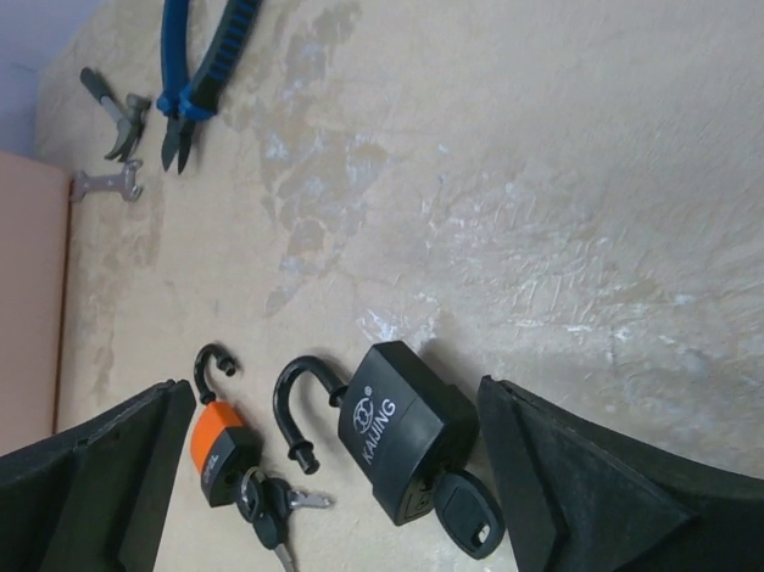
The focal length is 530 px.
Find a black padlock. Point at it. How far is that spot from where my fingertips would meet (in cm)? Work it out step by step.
Where the fingertips would meet: pixel (334, 380), depth: about 14.8 cm
Black padlock: pixel (408, 416), depth: about 19.1 cm
Ahead = object depth - fingertip depth = 19.1 - 14.8 = 4.3 cm
Right of the fingertips: about 2.6 cm
Down from the fingertips: about 2.1 cm
Total distance = sqrt(ahead^2 + right^2 + down^2) = sqrt(4.3^2 + 2.6^2 + 2.1^2) = 5.4 cm
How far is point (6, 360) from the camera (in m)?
0.508
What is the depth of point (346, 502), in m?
0.250
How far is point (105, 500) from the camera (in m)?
0.095
